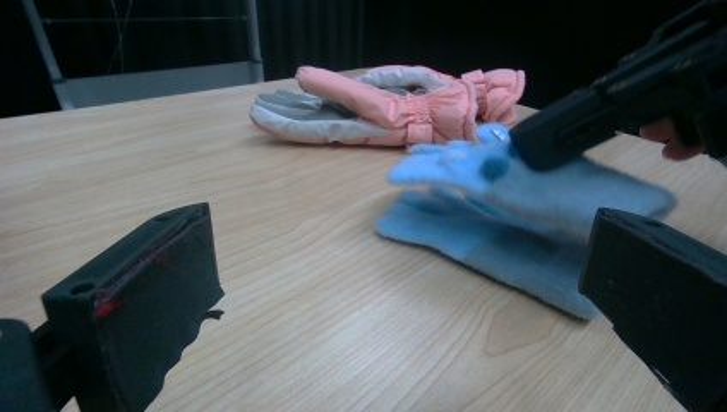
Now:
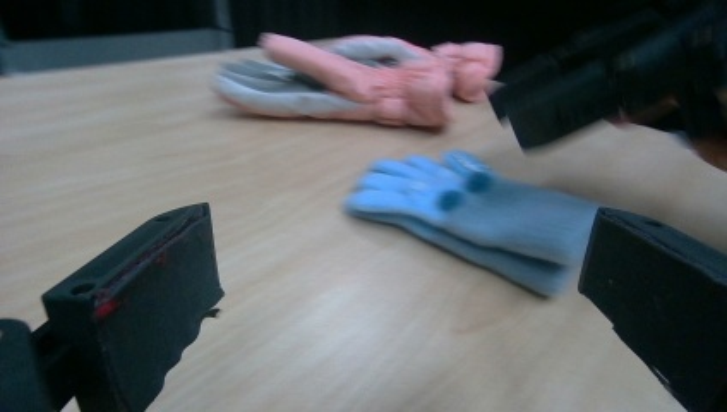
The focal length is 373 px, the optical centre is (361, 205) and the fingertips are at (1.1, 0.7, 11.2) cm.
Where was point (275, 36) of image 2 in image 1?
[307, 68]
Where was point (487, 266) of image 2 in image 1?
[521, 288]
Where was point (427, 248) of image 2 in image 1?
[459, 269]
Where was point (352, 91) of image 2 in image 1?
[380, 118]
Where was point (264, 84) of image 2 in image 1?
[297, 113]
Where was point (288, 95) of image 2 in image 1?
[320, 122]
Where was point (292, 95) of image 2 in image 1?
[323, 122]
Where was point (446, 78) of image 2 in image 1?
[472, 103]
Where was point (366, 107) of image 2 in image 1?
[393, 133]
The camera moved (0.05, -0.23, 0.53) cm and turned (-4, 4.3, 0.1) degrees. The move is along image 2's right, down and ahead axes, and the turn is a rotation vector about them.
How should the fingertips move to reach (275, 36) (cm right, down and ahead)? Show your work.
Same point in image 1: (307, 68)
Lens distortion: small
Corrected for the turn = (307, 68) rotated by (4, -4.3, -0.1) degrees = (276, 36)
Parallax in x = 276 − 275 = 1 px, too small to triangulate
Depth ≈ 30.2 cm
Right of the camera ≈ -7.1 cm
Down from the camera ≈ -13.8 cm
From the fingertips = (right, down, depth) − fingertips = (-7.1, -13.8, 30.2) − (1.1, 0.7, 11.2) = (-8.2, -14.5, 19.0) cm
Is that point where the fingertips would close? no
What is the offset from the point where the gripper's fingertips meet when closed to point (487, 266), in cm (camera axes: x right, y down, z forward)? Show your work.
Same point in image 1: (521, 288)
Lens distortion: small
Corrected for the turn = (521, 288) rotated by (4, -4.3, -0.1) degrees = (487, 259)
Parallax in y = 259 − 266 = -7 px, too small to triangulate
Depth ≈ 18.6 cm
Right of the camera = (x − centre x) × depth ÷ focal length = (487 − 361) × 18.6 ÷ 373 = 6.3 cm
Down from the camera = (y − centre y) × depth ÷ focal length = (266 − 205) × 18.6 ÷ 373 = 3.0 cm
From the fingertips = (right, down, depth) − fingertips = (6.3, 3.0, 18.6) − (1.1, 0.7, 11.2) = (5.2, 2.3, 7.4) cm
Is that point where the fingertips would close? no
